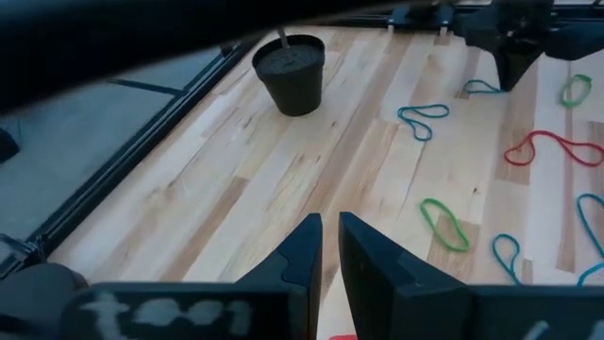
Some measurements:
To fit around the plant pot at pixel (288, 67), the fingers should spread 0.103 m.
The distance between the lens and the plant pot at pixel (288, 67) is 0.491 m.
